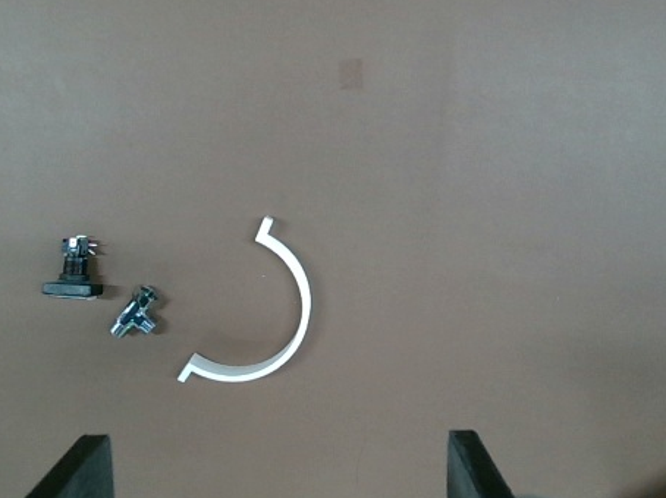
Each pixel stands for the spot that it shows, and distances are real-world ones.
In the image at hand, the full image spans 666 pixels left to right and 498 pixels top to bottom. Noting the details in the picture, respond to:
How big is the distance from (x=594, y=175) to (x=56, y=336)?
0.586 meters

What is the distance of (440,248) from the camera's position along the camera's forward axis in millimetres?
589

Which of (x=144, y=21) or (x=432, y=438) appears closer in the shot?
(x=144, y=21)

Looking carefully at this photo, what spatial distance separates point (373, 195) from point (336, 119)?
85mm

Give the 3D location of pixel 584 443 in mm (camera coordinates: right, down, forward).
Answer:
(270, 208, 621)

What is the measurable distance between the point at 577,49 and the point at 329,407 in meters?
0.446

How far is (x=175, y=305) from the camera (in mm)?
596

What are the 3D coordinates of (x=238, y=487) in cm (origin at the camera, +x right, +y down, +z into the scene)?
(-10.4, 26.1, 62.8)

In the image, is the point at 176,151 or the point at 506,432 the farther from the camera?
the point at 506,432

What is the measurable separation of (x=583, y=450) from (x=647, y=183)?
0.291 m

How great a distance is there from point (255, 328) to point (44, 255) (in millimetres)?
235

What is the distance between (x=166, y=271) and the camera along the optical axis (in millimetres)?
591

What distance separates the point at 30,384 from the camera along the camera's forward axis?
61.0cm

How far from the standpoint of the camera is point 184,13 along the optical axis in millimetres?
552

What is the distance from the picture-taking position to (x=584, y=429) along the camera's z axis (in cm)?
61.9

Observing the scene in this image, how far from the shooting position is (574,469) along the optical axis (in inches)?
24.62

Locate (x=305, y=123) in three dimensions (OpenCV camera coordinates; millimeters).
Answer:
(-28, -127, 569)

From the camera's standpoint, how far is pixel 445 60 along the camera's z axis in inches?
22.06

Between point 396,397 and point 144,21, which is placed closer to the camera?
point 144,21

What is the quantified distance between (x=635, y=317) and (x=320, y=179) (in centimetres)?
35.9

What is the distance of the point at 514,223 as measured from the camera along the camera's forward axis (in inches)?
23.05
